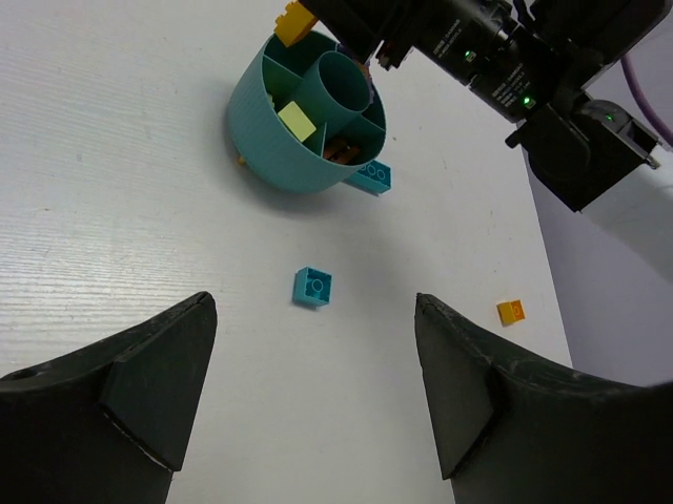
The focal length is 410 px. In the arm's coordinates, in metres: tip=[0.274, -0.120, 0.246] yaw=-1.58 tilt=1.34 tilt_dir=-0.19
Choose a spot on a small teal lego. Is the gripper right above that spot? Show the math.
Small teal lego: at (311, 282)
Spot straight below the gripper: (140, 367)
Offset right in the image ~ 0.143 m
Offset up in the image ~ 0.093 m
Image right, in the arm's axes = (cos(yaw), sin(yaw)) = (cos(-1.58), sin(-1.58)) = (-0.009, -1.000)
Image up, in the arm's axes = (-sin(yaw), cos(yaw)) = (1.000, -0.009)
Move = offset right * image right + offset up * image up = 0.143 * (-0.009, -1.000) + 0.093 * (1.000, -0.009) = (0.092, -0.144) m
Goal = tip + move = (0.274, -0.120) + (0.092, -0.144) = (0.366, -0.264) m
Distance to move = sqrt(0.092**2 + (-0.144)**2) = 0.171 m
Lined up (within 0.02 m)? 0.171 >= 0.02, so no
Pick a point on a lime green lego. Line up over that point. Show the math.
Lime green lego: at (292, 116)
Spot straight below the gripper: (140, 367)
Offset right in the image ~ 0.062 m
Offset up in the image ~ 0.207 m
Image right, in the arm's axes = (cos(yaw), sin(yaw)) = (cos(-1.58), sin(-1.58)) = (-0.009, -1.000)
Image up, in the arm's axes = (-sin(yaw), cos(yaw)) = (1.000, -0.009)
Move = offset right * image right + offset up * image up = 0.062 * (-0.009, -1.000) + 0.207 * (1.000, -0.009) = (0.206, -0.064) m
Goal = tip + move = (0.274, -0.120) + (0.206, -0.064) = (0.480, -0.184) m
Distance to move = sqrt(0.206**2 + (-0.064)**2) = 0.216 m
Lined up already (within 0.02 m)? 0.216 >= 0.02, so no
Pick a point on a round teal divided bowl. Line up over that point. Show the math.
Round teal divided bowl: at (307, 74)
Spot straight below the gripper: (140, 367)
Offset right in the image ~ 0.071 m
Offset up in the image ~ 0.256 m
Image right, in the arm's axes = (cos(yaw), sin(yaw)) = (cos(-1.58), sin(-1.58)) = (-0.009, -1.000)
Image up, in the arm's axes = (-sin(yaw), cos(yaw)) = (1.000, -0.009)
Move = offset right * image right + offset up * image up = 0.071 * (-0.009, -1.000) + 0.256 * (1.000, -0.009) = (0.255, -0.073) m
Goal = tip + move = (0.274, -0.120) + (0.255, -0.073) = (0.529, -0.193) m
Distance to move = sqrt(0.255**2 + (-0.073)**2) = 0.265 m
Lined up already (within 0.02 m)? 0.265 >= 0.02, so no
